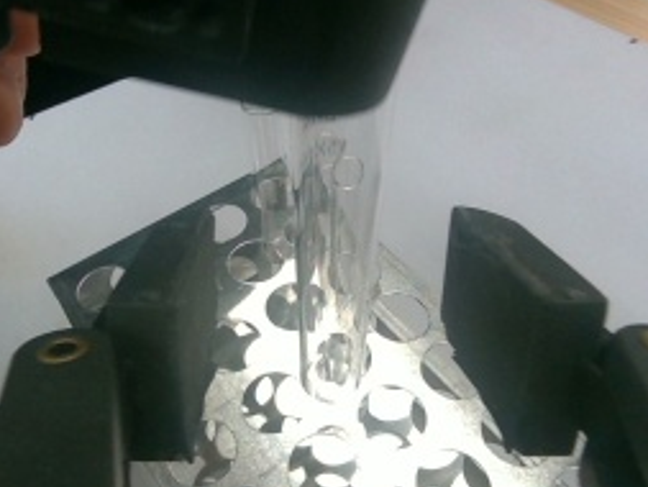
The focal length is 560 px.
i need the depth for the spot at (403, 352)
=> 16.4 cm
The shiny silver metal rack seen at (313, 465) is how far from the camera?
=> 14.3 cm
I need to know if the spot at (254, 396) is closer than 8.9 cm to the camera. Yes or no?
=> No
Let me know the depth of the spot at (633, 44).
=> 40.2 cm
